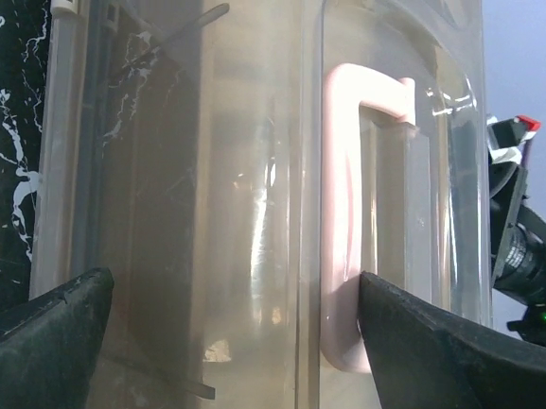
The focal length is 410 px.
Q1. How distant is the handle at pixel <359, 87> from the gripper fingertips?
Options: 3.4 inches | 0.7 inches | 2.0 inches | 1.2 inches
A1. 3.4 inches

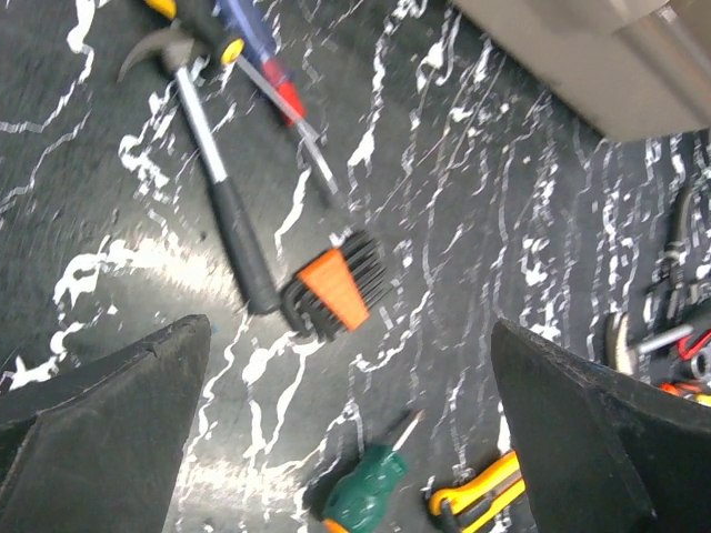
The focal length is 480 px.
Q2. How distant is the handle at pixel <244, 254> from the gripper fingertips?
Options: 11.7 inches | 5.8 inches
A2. 5.8 inches

